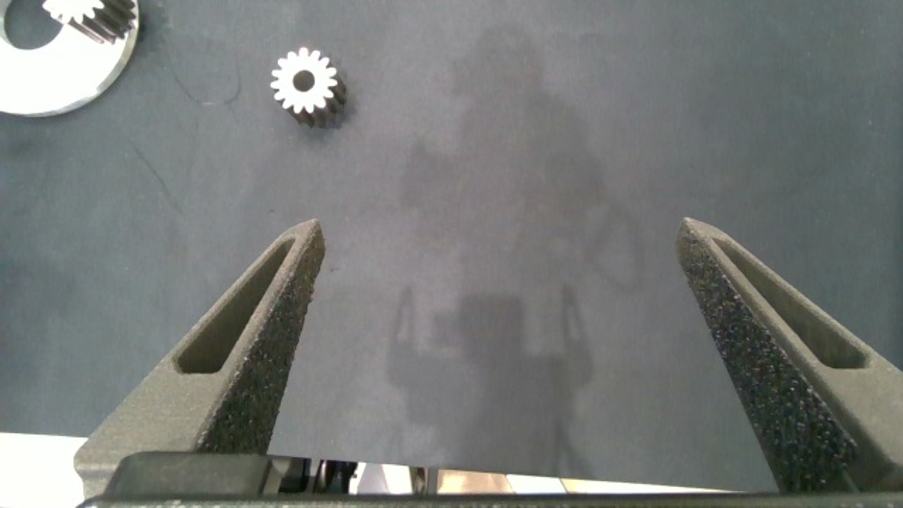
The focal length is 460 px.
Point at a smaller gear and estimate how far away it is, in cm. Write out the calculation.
Position in the image: (308, 85)
Edge pixels: (283, 108), (333, 66)
Apparent size = √((333 − 283)² + (108 − 66)²) = 65 px
True size ≈ 4.1 cm
Distance = focal length × true size / apparent size = 460 × 4.1 / 65 = 29.0 cm
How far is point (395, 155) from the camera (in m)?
0.310
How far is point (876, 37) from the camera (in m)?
0.310
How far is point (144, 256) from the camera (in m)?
0.309
